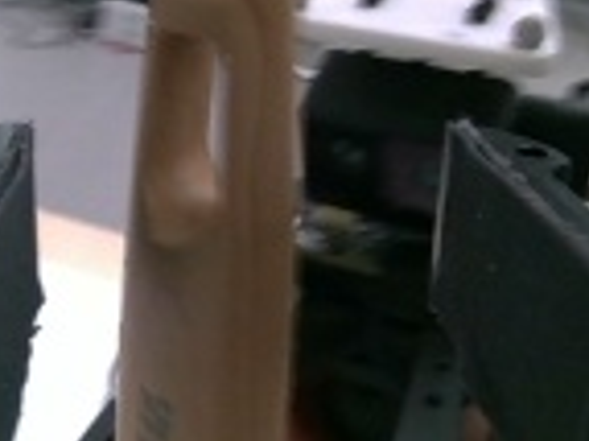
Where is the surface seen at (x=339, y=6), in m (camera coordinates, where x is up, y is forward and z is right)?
(0.042, 0.177, 0.008)

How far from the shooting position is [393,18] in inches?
6.78

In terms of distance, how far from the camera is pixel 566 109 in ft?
0.586

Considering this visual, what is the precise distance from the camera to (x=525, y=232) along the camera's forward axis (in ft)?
0.282

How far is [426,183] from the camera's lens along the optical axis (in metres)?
0.181

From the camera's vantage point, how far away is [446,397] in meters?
0.170

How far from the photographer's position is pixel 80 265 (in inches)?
22.26

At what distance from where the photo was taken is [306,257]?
192 mm

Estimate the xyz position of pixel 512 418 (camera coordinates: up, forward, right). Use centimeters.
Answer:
(-1.8, 8.8, 2.0)

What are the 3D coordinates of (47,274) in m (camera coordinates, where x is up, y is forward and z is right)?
(-0.034, 0.548, -0.155)

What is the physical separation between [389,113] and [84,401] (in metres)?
0.322

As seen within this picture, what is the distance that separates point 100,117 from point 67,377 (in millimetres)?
2286

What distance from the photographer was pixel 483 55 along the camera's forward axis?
164mm

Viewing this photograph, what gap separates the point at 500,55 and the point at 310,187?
1.92 inches

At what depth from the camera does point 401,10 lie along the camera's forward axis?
0.578 feet
